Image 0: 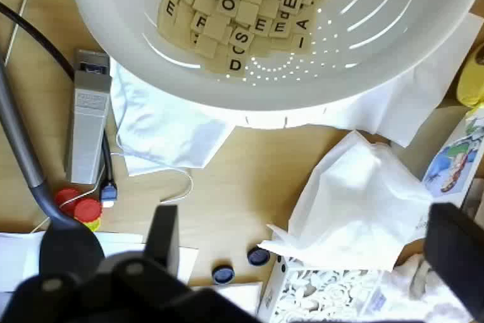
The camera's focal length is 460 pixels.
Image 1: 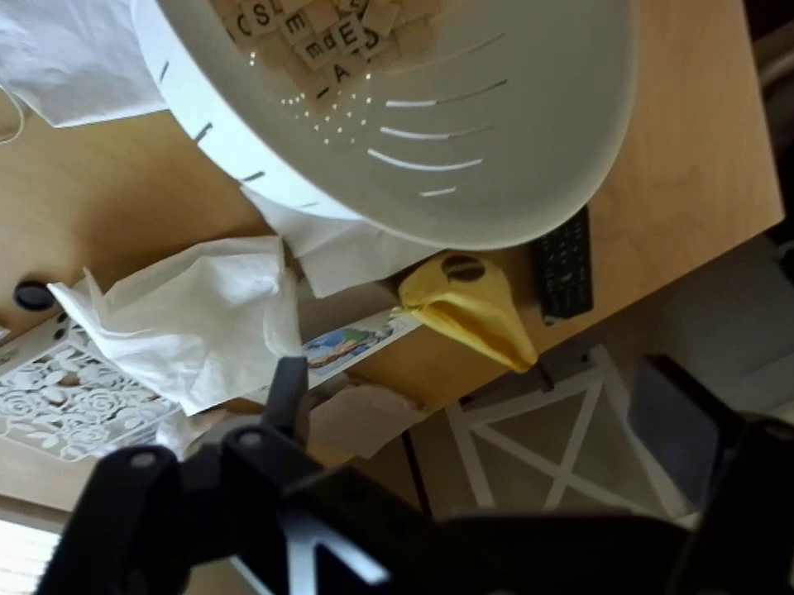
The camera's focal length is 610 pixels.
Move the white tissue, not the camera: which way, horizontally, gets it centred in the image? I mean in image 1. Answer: right
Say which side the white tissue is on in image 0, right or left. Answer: right
